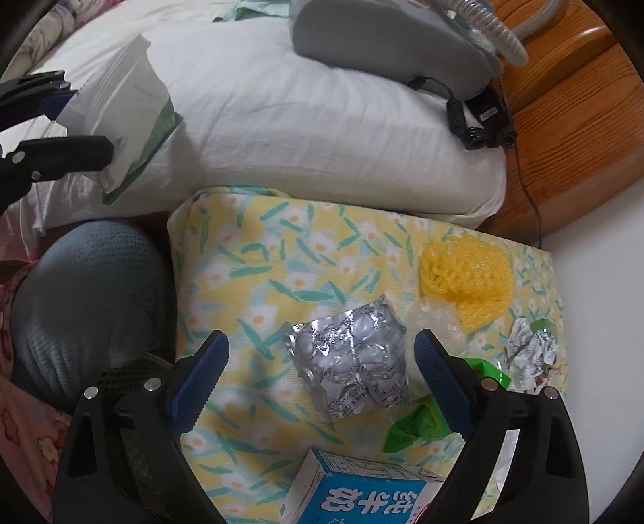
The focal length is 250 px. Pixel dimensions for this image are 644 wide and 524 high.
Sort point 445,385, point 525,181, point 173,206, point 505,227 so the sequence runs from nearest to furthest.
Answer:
point 445,385 → point 173,206 → point 525,181 → point 505,227

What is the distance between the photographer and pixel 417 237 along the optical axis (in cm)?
20.5

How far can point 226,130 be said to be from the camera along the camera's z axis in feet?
0.51

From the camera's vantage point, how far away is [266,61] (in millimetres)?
162

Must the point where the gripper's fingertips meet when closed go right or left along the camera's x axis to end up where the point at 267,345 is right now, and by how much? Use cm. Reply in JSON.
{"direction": "left", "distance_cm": 3.5}

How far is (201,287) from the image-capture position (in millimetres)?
150

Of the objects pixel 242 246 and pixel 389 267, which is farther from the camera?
pixel 389 267

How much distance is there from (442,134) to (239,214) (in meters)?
0.20

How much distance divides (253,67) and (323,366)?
0.24 m

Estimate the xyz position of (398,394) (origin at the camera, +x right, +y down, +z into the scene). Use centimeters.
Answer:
(4.8, 8.0, 13.4)

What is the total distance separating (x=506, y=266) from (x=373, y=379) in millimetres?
129

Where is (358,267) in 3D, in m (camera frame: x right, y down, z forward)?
(0.028, 0.001, 0.182)

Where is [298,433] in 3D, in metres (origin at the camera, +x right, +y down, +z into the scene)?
(-0.015, 0.110, 0.136)

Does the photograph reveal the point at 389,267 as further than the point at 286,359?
Yes

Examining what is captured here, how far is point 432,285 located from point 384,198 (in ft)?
0.32

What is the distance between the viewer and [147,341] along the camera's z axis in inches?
8.78

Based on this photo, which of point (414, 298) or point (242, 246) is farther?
point (414, 298)

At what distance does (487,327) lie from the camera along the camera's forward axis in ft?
0.66

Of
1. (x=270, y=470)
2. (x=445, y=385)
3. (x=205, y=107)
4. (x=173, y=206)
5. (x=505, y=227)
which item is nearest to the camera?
(x=445, y=385)

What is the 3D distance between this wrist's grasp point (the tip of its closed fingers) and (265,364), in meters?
0.05

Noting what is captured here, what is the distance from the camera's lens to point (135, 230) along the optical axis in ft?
0.68

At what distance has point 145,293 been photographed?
206mm

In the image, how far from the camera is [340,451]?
0.14m

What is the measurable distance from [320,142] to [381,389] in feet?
0.59

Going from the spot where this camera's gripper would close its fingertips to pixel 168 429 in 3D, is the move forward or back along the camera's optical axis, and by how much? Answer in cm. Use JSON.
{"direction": "back", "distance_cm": 8.0}

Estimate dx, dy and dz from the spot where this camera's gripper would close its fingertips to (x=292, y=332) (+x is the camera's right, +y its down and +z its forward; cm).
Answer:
(-2.0, 0.6, 2.6)

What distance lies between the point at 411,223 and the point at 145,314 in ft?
0.91
